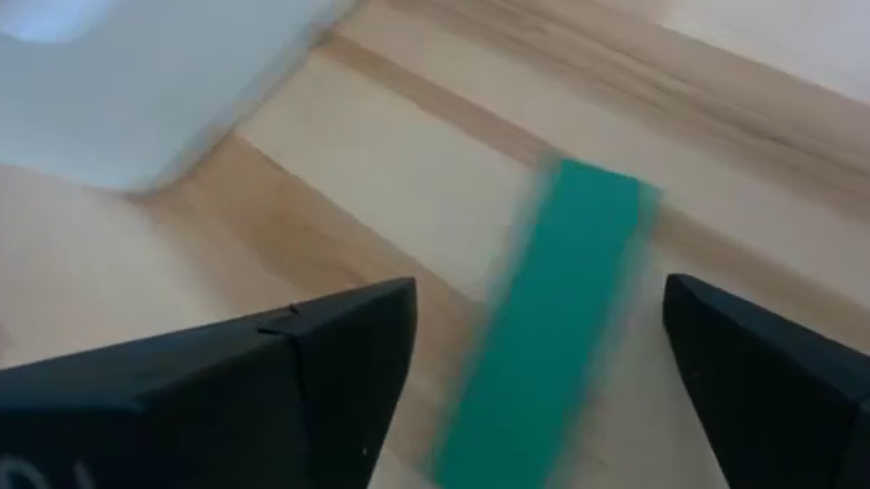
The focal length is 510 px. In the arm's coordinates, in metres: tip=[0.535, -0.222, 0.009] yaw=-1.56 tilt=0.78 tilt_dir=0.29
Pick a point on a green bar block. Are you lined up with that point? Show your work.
Green bar block: pixel (544, 323)
Going straight down, the gripper lands at: (541, 303)
Error right in the picture ≈ 0.001 m
Error up in the picture ≈ -0.005 m
Picture right, in the arm's axes = (cos(yaw), sin(yaw)) = (cos(-1.56), sin(-1.56)) = (0.011, -1.000)
Picture up, in the arm's axes = (-sin(yaw), cos(yaw)) = (1.000, 0.011)
Move = error right · picture right + error up · picture up = 0.001 · (0.011, -1.000) + (-0.005) · (1.000, 0.011) = (-0.005, -0.001) m
New position = tip + move = (0.535, -0.222) + (-0.005, -0.001) = (0.530, -0.223) m
Distance to move = √((-0.005)² + (-0.001)²) = 0.005 m
Lined up (within 0.02 m)? 0.005 < 0.02, so yes
